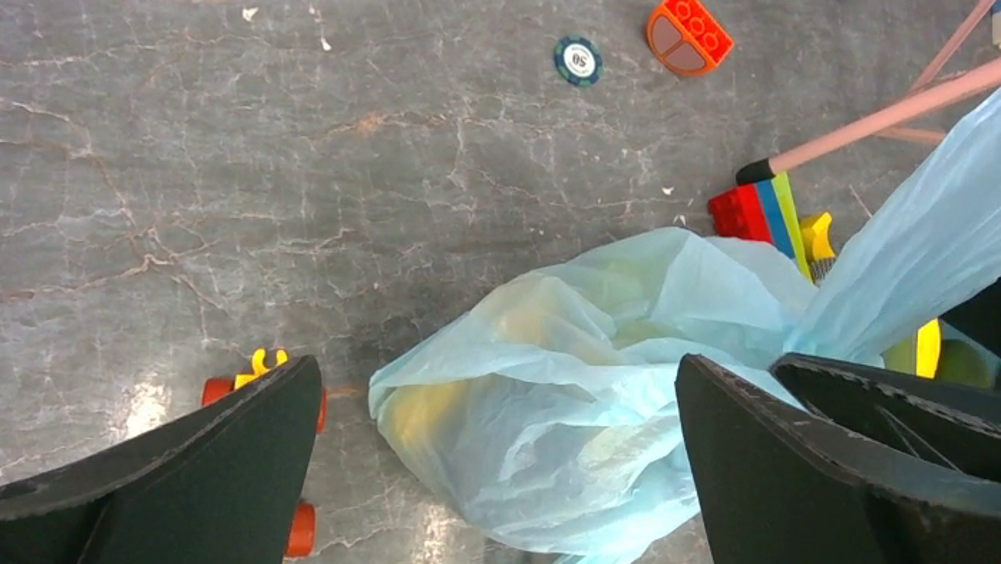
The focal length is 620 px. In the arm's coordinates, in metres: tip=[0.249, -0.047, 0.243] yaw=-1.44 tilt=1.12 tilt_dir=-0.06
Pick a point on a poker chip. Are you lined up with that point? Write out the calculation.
Poker chip: at (578, 59)
Spot straight below the gripper: (351, 399)
Error right in the image ≈ 0.153 m
Error up in the image ≈ 0.253 m
Image right, in the arm's axes = (cos(yaw), sin(yaw)) = (cos(-1.44), sin(-1.44)) = (0.130, -0.991)
Image up, in the arm's axes = (-sin(yaw), cos(yaw)) = (0.991, 0.130)
Move = error right · image right + error up · image up = 0.153 · (0.130, -0.991) + 0.253 · (0.991, 0.130) = (0.271, -0.119) m
New position = tip + move = (0.249, -0.047) + (0.271, -0.119) = (0.520, -0.166) m
Distance to move = √(0.271² + (-0.119)²) = 0.296 m
Lined up (within 0.02 m)? 0.296 ≥ 0.02, so no
